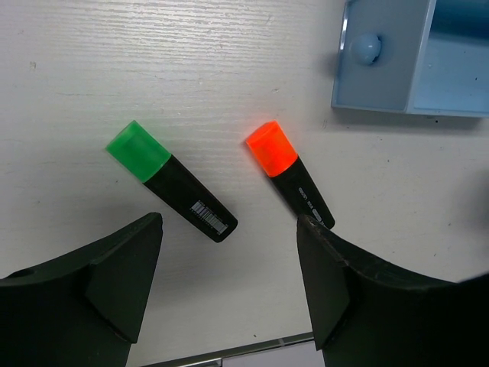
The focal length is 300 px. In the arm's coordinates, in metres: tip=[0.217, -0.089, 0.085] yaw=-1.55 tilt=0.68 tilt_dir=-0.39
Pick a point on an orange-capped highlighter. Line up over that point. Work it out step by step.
Orange-capped highlighter: at (290, 180)
Where the gripper would land: (202, 185)
Offset right in the image ≈ 0.064 m
Offset up in the image ≈ 0.001 m
Image right, in the arm's axes = (cos(yaw), sin(yaw)) = (cos(-1.55), sin(-1.55)) = (0.021, -1.000)
Image up, in the arm's axes = (-sin(yaw), cos(yaw)) = (1.000, 0.021)
Move = offset right × image right + offset up × image up = 0.064 × (0.021, -1.000) + 0.001 × (1.000, 0.021) = (0.002, -0.064) m
Goal = tip + move = (0.217, -0.089) + (0.002, -0.064) = (0.219, -0.153) m
Distance to move = √(0.002² + (-0.064)²) = 0.064 m
Lined up already (within 0.02 m)? 0.064 ≥ 0.02, so no
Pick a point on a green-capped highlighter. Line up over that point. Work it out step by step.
Green-capped highlighter: at (172, 182)
Where the gripper would land: (202, 185)
Offset right in the image ≈ -0.021 m
Offset up in the image ≈ 0.005 m
Image right, in the arm's axes = (cos(yaw), sin(yaw)) = (cos(-1.55), sin(-1.55)) = (0.021, -1.000)
Image up, in the arm's axes = (-sin(yaw), cos(yaw)) = (1.000, 0.021)
Move = offset right × image right + offset up × image up = -0.021 × (0.021, -1.000) + 0.005 × (1.000, 0.021) = (0.005, 0.021) m
Goal = tip + move = (0.217, -0.089) + (0.005, 0.021) = (0.222, -0.068) m
Distance to move = √(0.005² + 0.021²) = 0.022 m
Lined up already (within 0.02 m)? 0.022 ≥ 0.02, so no
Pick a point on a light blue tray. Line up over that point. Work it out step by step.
Light blue tray: at (374, 84)
Where the gripper would land: (202, 185)
Offset right in the image ≈ 0.103 m
Offset up in the image ≈ 0.067 m
Image right, in the arm's axes = (cos(yaw), sin(yaw)) = (cos(-1.55), sin(-1.55)) = (0.021, -1.000)
Image up, in the arm's axes = (-sin(yaw), cos(yaw)) = (1.000, 0.021)
Move = offset right × image right + offset up × image up = 0.103 × (0.021, -1.000) + 0.067 × (1.000, 0.021) = (0.069, -0.102) m
Goal = tip + move = (0.217, -0.089) + (0.069, -0.102) = (0.286, -0.191) m
Distance to move = √(0.069² + (-0.102)²) = 0.123 m
Lined up already (within 0.02 m)? 0.123 ≥ 0.02, so no
